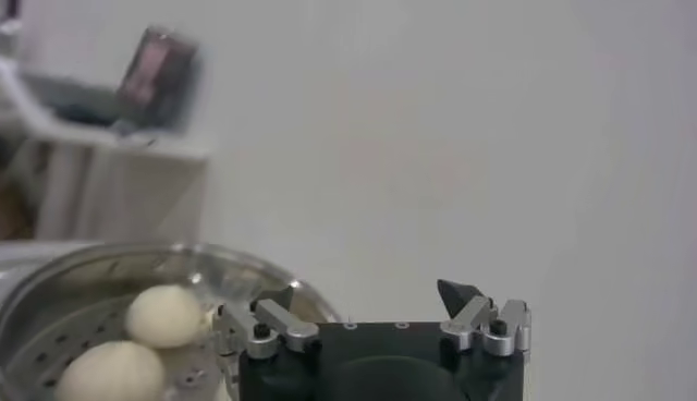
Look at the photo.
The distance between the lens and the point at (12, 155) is 54 in.
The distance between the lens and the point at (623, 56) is 17 in.
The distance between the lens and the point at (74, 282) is 14 in.
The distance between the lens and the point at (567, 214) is 18 in.
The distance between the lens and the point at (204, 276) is 18 in.
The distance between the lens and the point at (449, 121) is 22 in.
